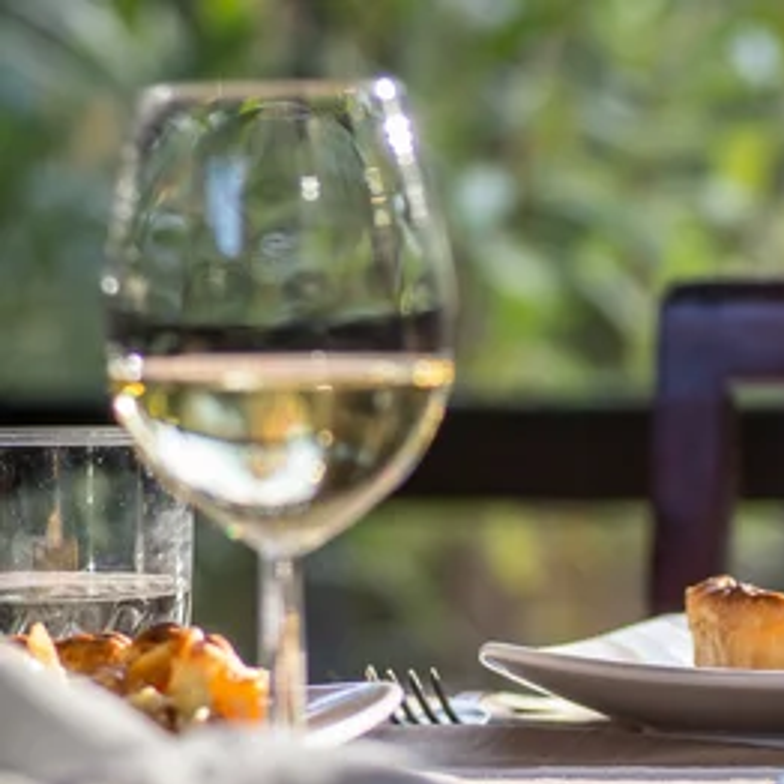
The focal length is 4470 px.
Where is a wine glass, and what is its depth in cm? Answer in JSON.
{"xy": [276, 318], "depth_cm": 112.4}
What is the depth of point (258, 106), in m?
1.14
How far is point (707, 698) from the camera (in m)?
1.43
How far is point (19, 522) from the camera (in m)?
1.42
